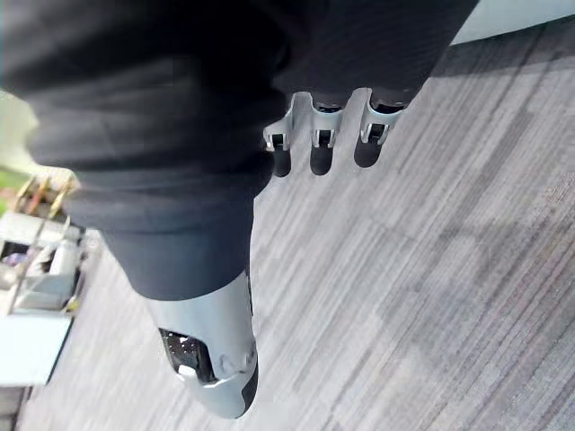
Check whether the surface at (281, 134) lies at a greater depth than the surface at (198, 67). yes
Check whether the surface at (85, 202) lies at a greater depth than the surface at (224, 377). no
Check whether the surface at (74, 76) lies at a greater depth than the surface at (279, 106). no
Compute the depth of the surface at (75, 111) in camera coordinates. It's about 4.5 cm away.
